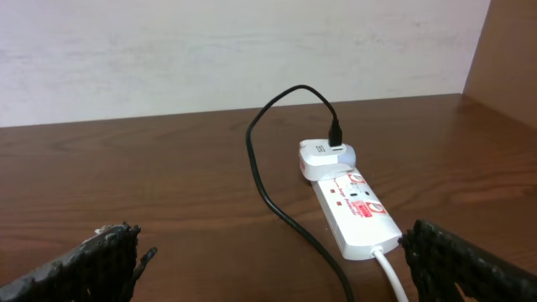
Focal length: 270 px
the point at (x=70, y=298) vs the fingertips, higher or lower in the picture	lower
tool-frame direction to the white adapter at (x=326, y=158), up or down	down
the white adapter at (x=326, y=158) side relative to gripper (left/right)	right
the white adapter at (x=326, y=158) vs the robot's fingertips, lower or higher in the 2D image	higher
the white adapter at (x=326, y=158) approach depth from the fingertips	9.4 inches
